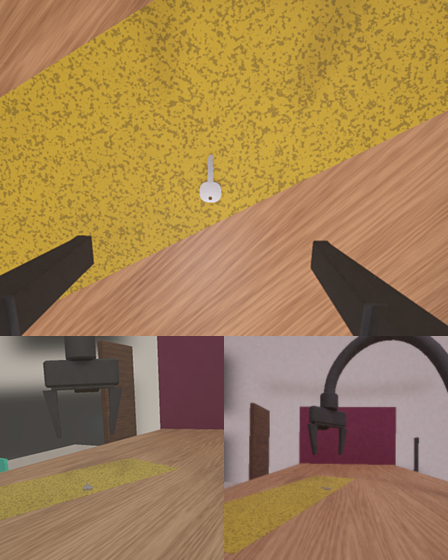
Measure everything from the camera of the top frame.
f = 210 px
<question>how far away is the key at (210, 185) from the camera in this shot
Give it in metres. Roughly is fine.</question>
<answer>0.22 metres</answer>
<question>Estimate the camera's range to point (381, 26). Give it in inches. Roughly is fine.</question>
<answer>7 inches</answer>
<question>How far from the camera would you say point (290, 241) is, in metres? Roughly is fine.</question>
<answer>0.23 metres</answer>
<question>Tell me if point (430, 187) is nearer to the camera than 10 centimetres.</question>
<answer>No</answer>
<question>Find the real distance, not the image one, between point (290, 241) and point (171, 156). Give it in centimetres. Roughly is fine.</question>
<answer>16 centimetres</answer>
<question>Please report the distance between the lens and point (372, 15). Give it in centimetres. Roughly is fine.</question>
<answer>19 centimetres</answer>
